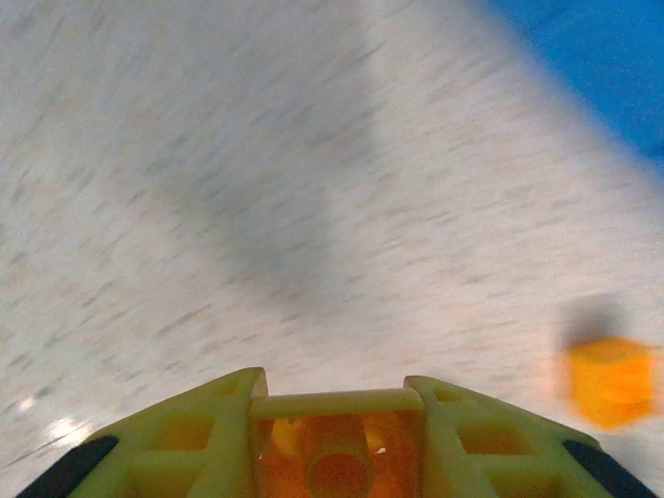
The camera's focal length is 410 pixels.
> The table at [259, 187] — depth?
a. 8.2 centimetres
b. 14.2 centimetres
b. 14.2 centimetres
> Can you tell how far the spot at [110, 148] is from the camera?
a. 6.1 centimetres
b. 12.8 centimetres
b. 12.8 centimetres
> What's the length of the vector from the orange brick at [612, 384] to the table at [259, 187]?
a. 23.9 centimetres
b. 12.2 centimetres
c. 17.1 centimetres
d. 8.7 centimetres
c. 17.1 centimetres
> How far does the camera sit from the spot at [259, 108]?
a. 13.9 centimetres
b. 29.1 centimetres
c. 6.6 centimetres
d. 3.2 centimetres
a. 13.9 centimetres
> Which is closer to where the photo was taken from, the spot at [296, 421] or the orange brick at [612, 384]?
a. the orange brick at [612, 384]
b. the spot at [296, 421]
b. the spot at [296, 421]
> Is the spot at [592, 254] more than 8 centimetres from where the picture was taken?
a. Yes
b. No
a. Yes
